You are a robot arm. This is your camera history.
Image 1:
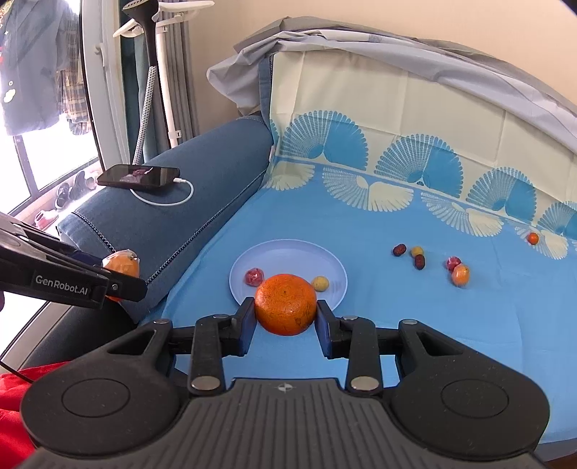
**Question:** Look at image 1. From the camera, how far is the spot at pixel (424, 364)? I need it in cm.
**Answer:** 6.2 cm

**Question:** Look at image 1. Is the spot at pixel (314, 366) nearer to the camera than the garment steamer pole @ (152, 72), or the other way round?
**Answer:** the spot at pixel (314, 366)

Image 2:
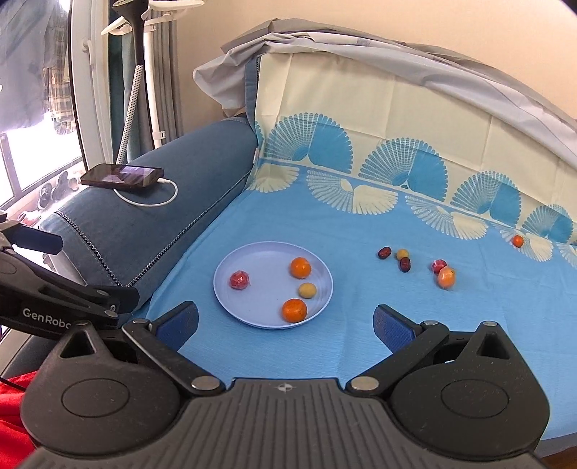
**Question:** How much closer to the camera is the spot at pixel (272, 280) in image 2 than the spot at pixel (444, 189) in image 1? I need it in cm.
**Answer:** 22.8 cm

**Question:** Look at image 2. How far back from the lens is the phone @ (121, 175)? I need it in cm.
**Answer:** 41.2 cm

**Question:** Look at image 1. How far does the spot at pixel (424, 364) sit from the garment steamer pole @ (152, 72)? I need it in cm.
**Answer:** 97.0 cm

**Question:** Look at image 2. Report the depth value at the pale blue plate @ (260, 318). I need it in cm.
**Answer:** 40.5 cm

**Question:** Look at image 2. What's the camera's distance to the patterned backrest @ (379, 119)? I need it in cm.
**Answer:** 68.2 cm

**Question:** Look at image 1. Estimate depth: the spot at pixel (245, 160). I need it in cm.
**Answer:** 67.3 cm

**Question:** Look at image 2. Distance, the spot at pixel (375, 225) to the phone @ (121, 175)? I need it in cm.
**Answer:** 57.0 cm

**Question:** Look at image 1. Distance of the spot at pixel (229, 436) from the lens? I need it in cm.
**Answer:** 4.1 cm

